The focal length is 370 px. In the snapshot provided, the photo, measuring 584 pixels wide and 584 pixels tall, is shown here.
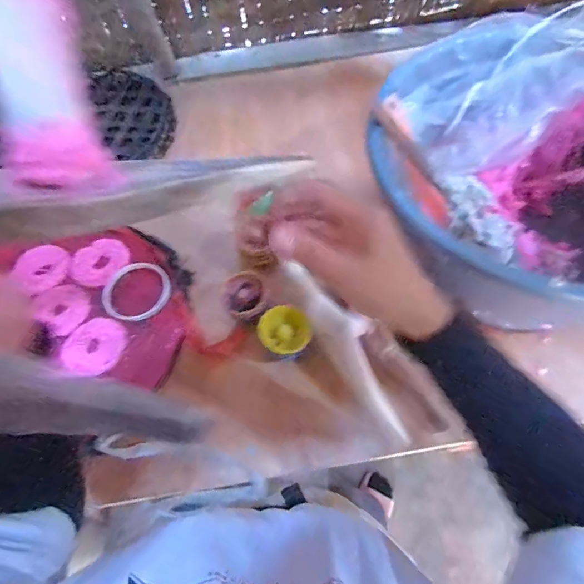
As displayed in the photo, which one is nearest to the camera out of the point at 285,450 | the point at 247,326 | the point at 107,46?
the point at 285,450

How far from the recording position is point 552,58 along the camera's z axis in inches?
18.99

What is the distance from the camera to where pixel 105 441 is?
0.43m

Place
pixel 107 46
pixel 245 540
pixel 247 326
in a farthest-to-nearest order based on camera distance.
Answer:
pixel 107 46
pixel 247 326
pixel 245 540

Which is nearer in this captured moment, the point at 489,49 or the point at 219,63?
the point at 489,49

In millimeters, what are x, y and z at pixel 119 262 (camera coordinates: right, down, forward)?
(-257, -44, 552)

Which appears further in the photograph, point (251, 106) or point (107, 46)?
point (107, 46)

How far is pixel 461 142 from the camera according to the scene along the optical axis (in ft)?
1.61

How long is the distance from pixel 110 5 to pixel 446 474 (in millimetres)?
1477

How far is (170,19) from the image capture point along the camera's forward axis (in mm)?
818

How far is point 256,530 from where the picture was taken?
1.110ft

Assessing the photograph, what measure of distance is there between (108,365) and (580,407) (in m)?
0.58

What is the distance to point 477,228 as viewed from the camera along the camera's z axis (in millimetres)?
511

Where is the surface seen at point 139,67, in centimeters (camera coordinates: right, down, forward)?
(-35.4, -52.1, 85.7)

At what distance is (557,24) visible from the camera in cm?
46.8

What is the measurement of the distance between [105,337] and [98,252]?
0.14m

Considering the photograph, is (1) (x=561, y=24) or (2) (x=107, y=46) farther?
(2) (x=107, y=46)

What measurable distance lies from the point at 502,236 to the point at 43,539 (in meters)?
0.60

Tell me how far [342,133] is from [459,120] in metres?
0.24

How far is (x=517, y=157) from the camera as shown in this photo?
518 millimetres

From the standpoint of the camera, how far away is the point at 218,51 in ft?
2.91

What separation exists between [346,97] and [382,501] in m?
1.15

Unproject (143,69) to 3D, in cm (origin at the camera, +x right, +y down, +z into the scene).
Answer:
(-34.6, -51.7, 85.9)
